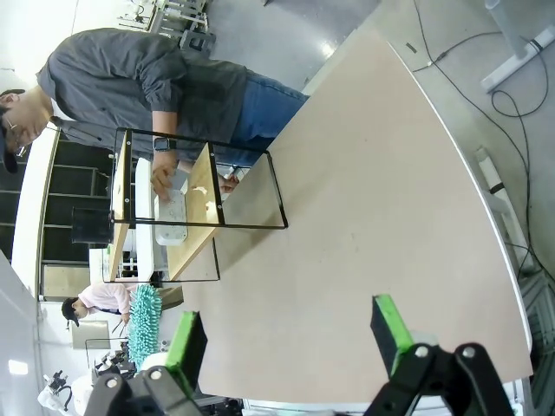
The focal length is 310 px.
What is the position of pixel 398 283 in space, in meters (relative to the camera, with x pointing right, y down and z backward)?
(0.179, 0.103, -0.431)

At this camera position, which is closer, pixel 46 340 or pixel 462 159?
pixel 462 159

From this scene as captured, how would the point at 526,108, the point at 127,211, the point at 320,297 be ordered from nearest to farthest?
the point at 127,211 < the point at 320,297 < the point at 526,108

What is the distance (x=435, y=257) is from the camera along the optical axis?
0.383 m

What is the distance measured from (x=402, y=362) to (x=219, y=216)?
528 millimetres

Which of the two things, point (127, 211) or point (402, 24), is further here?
point (402, 24)

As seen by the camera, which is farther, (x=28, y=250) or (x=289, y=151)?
(x=28, y=250)

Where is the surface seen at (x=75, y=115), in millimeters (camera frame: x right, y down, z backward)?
(-576, -281, -722)

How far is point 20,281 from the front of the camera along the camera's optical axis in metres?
3.505

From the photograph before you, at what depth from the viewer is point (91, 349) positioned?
181.38 inches

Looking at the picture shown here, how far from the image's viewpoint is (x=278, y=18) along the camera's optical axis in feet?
7.617

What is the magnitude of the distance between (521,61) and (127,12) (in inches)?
183.07

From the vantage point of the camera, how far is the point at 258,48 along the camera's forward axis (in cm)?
257.8

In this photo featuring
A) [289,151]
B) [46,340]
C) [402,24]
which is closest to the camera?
[289,151]

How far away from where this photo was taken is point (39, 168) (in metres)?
5.072

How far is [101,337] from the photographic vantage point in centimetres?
476.0

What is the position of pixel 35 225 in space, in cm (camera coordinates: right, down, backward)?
(-466.1, 22.0, -469.2)

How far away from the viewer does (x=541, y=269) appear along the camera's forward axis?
32.00 inches

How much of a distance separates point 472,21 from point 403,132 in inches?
45.73

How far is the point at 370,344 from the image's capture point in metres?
0.463

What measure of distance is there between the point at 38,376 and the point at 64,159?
4.428m

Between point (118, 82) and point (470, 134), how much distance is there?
1270 mm

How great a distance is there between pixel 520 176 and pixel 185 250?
46.19 inches
